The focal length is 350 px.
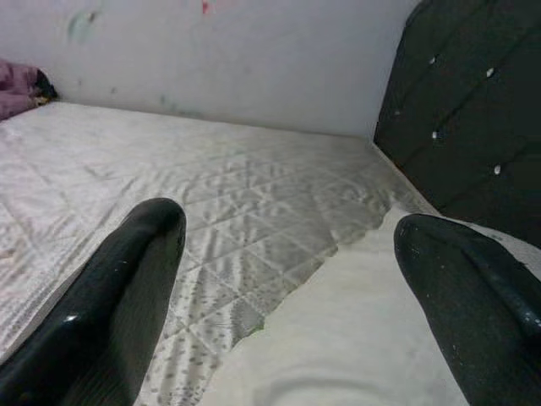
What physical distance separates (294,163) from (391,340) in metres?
0.78

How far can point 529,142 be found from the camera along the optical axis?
0.62 m

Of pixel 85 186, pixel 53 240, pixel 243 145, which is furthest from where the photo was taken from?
pixel 243 145

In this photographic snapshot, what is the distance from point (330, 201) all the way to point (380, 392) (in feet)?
2.04

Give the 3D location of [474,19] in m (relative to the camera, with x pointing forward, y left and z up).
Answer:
(0.807, -0.475, 0.434)

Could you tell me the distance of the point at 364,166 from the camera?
1107mm

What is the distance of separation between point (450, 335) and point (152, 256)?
0.231 feet

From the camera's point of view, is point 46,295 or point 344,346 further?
point 46,295

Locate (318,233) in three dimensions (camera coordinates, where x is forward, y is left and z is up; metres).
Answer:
(0.730, -0.095, -0.062)

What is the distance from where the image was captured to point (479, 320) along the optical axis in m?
0.07

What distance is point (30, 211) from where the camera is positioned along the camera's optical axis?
25.63 inches

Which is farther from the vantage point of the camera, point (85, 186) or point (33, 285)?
point (85, 186)

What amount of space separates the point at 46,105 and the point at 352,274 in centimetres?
126.3

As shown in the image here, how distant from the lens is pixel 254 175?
0.93 m

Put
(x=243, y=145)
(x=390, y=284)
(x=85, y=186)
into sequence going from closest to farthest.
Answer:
1. (x=390, y=284)
2. (x=85, y=186)
3. (x=243, y=145)

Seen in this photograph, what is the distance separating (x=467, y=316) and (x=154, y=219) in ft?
0.24

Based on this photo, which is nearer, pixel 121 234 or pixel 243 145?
pixel 121 234

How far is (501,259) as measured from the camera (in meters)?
0.07

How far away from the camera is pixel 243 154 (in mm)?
1051

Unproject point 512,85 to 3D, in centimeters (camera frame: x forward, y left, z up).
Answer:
(67.2, -47.0, 23.4)

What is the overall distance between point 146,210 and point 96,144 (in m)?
1.00

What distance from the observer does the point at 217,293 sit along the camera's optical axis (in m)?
0.53

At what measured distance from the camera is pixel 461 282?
7.4cm
